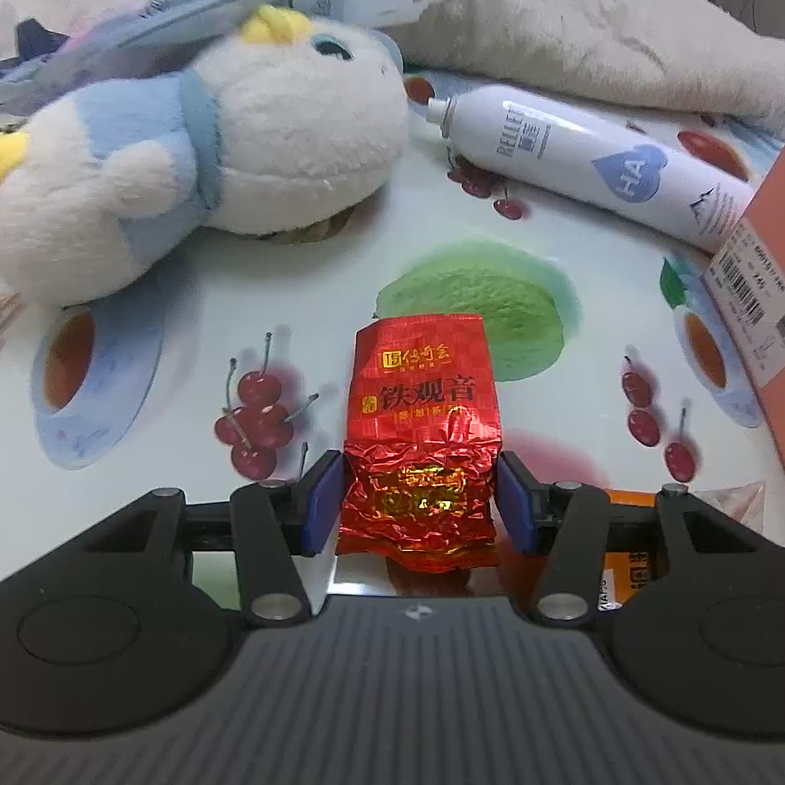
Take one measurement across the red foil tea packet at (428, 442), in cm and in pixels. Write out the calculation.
Physical size ≈ 5.0 cm
Edge pixels: (346, 439), (500, 445)
Size in the image = √((500 − 346)² + (445 − 439)²) = 154 px
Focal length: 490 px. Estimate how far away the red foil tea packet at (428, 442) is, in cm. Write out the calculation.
Depth = focal length × physical size ÷ size in the image = 490 × 5.0 ÷ 154 = 15.9 cm
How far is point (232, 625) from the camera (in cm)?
5.5
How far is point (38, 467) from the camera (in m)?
0.152
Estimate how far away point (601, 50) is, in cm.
37.0
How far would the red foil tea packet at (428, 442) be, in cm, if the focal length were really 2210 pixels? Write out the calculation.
Depth = focal length × physical size ÷ size in the image = 2210 × 5.0 ÷ 154 = 71.8 cm
